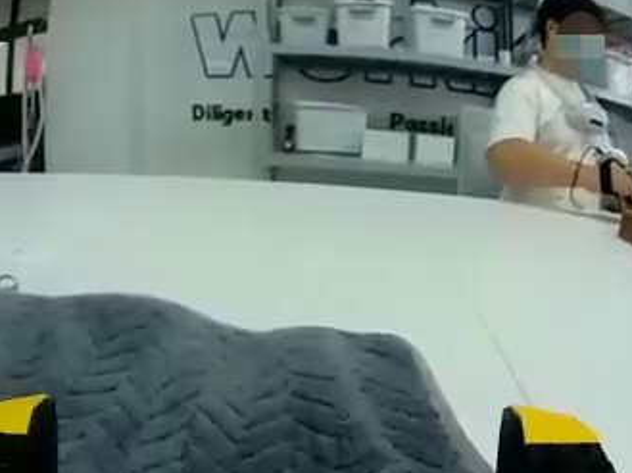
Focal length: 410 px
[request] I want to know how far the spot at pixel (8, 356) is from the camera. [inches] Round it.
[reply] 8 in
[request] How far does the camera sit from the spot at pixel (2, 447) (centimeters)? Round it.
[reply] 7 cm
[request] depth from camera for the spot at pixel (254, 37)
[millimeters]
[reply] 2396 mm
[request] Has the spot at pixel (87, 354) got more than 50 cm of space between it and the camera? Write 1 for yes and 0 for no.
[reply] 0
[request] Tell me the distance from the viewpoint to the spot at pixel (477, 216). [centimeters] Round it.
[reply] 73 cm
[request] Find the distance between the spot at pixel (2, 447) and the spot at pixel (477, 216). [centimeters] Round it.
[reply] 77 cm
